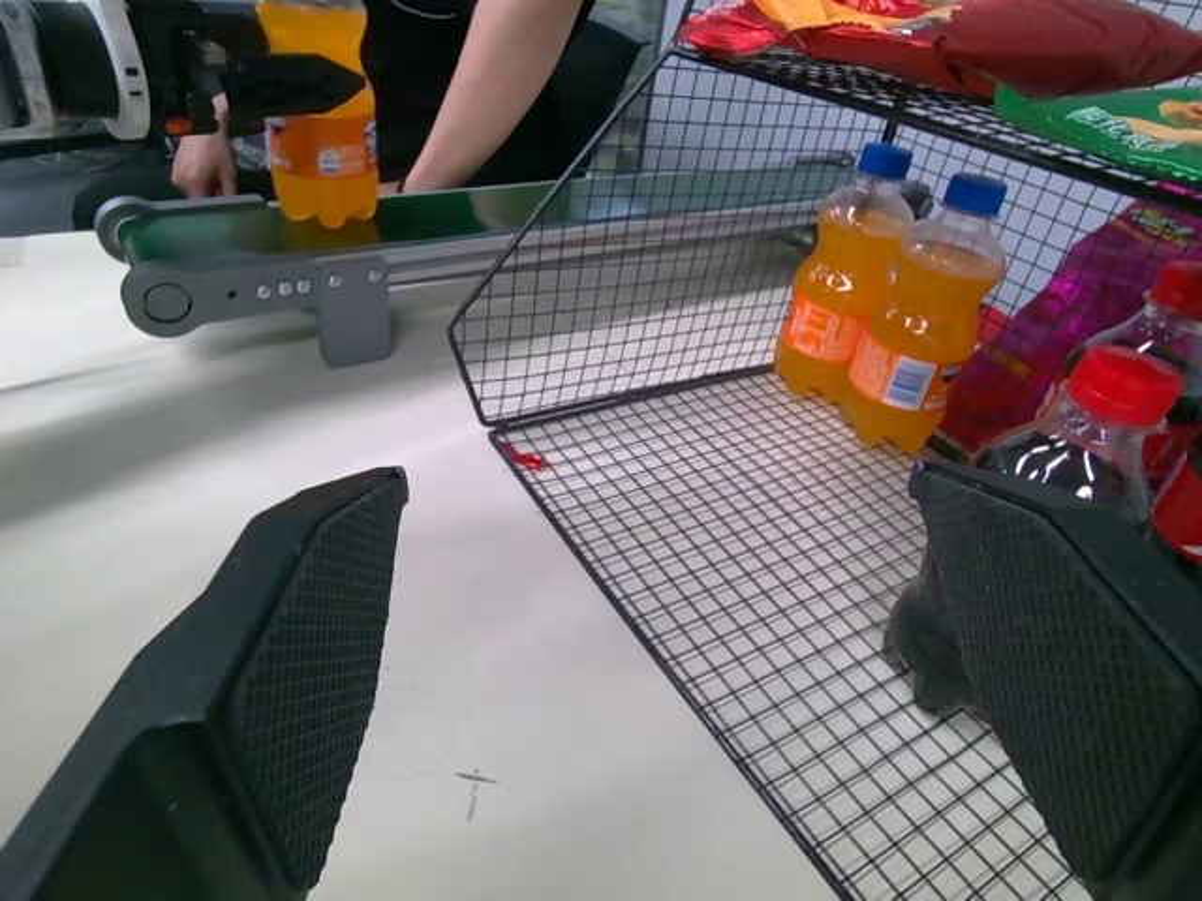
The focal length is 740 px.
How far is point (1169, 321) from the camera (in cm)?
31.1
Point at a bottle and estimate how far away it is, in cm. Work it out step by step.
Location: (921, 338)
Endpoints: (872, 443), (990, 179)
Span in pixels = √((990 − 872)² + (443 − 179)²) = 289 px
Actual span ≈ 15.4 cm
Distance = focal length × actual span / span in pixels = 740 × 15.4 / 289 = 39.4 cm
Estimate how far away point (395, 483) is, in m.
0.098
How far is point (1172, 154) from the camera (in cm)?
18.7
